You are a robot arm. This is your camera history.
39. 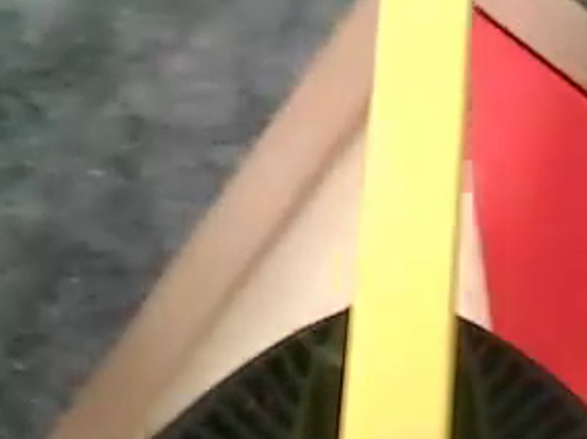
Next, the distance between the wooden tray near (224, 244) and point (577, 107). Approx. 6.1 cm.
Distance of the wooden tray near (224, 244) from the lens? Approx. 15.5 cm.
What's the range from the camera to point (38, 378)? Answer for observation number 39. Approx. 17.3 cm.
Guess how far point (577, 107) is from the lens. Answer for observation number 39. Approx. 13.8 cm.
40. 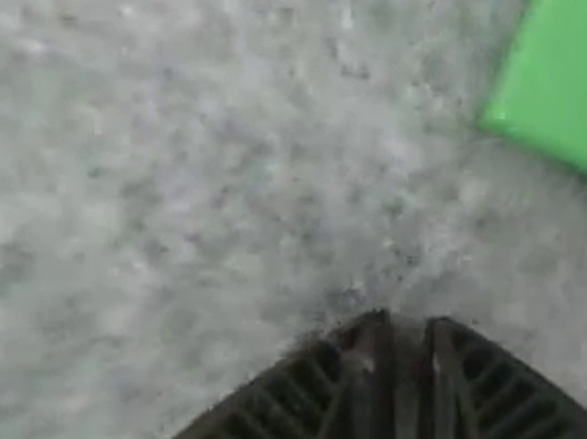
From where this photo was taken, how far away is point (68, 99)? Approx. 11.3 cm.
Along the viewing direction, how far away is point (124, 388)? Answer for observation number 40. Approx. 12.1 cm.
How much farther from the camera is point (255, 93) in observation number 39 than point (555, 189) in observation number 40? 3.0 cm.
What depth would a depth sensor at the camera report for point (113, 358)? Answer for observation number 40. Approx. 12.0 cm.
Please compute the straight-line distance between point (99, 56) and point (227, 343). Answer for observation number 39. Approx. 5.2 cm.
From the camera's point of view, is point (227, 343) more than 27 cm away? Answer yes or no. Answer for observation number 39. No.
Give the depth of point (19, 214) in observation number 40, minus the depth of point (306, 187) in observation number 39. -3.8 cm.
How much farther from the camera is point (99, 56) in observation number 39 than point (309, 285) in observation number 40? 3.5 cm.
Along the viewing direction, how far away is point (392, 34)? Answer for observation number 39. Approx. 10.0 cm.
